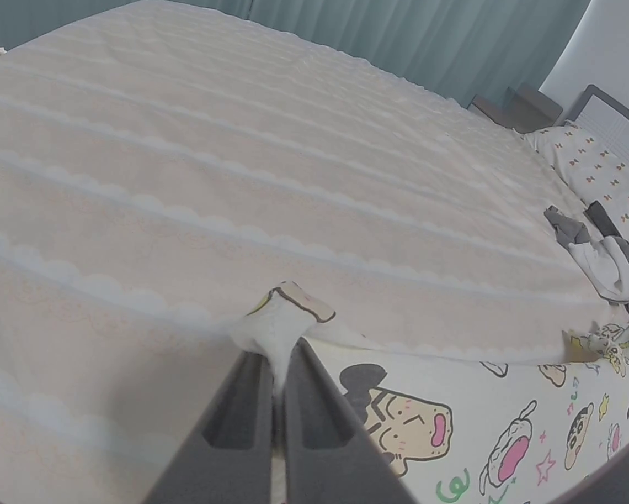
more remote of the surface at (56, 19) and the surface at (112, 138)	the surface at (56, 19)
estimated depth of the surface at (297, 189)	27.9 cm
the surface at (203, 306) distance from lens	17.4 cm
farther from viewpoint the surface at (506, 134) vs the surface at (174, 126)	the surface at (506, 134)
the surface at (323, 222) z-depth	26.6 cm
